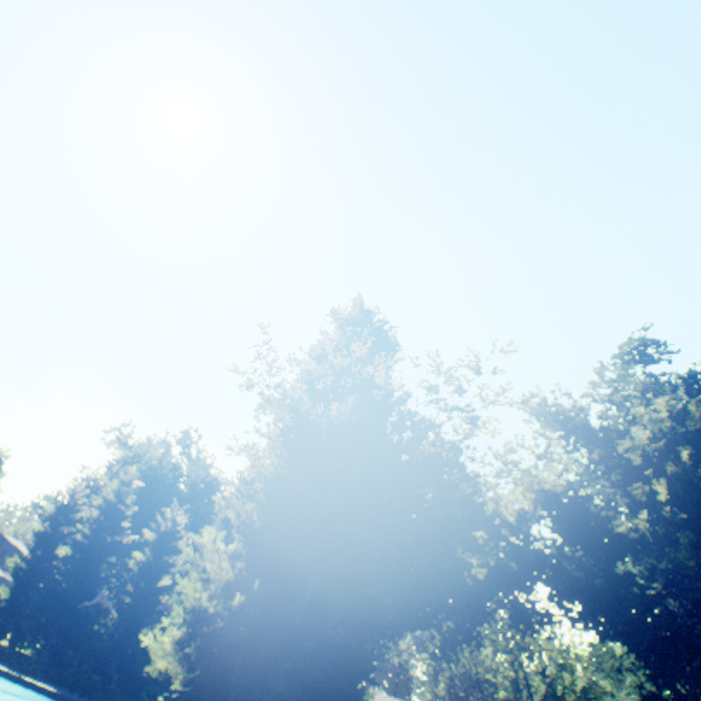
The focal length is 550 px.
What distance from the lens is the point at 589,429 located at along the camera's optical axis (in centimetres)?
4588

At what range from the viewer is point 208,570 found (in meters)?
25.1

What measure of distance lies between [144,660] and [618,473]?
118ft

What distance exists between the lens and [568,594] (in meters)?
42.4

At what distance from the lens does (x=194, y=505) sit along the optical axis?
59618 millimetres

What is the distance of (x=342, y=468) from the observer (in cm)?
2815

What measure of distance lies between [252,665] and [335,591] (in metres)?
4.71

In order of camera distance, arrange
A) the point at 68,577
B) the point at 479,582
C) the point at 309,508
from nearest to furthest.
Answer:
the point at 309,508, the point at 68,577, the point at 479,582

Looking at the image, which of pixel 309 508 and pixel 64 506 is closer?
pixel 309 508

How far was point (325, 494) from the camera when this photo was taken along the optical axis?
2823cm

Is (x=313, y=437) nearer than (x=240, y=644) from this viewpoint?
No

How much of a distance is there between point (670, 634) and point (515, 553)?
10678mm

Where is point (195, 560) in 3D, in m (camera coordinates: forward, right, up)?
(26.79, -7.66, -10.18)

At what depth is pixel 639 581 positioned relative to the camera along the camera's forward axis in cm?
4932

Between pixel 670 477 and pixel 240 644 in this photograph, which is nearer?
pixel 240 644

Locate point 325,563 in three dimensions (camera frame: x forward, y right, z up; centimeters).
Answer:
(2610, -134, -984)

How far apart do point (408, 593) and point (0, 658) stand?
3067cm

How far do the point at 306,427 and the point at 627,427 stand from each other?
30.2 meters

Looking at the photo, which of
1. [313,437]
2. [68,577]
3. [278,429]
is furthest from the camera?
[68,577]

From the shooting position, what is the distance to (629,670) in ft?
173

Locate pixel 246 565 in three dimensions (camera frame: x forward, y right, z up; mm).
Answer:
(26932, -5222, -10383)

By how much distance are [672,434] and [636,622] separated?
12751mm

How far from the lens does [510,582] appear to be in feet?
151
